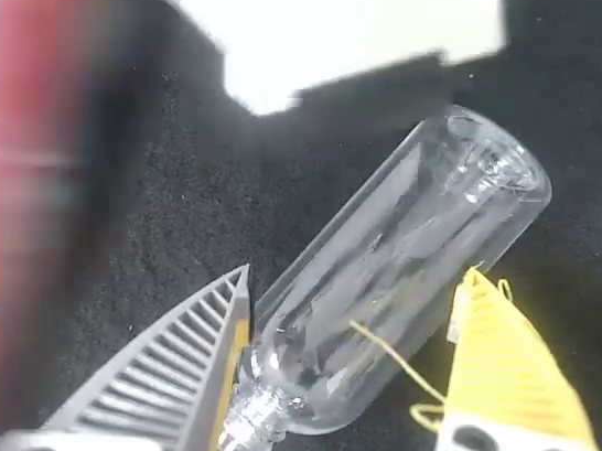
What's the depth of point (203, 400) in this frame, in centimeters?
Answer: The depth is 9.3 cm.
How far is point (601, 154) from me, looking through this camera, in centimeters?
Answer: 17.1 cm or so.
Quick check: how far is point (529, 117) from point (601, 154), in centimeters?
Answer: roughly 2.9 cm
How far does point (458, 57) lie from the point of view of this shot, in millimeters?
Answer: Point (458, 57) sits about 205 mm away.
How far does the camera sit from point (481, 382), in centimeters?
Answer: 9.3 cm or so.
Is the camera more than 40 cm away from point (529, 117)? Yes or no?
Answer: no
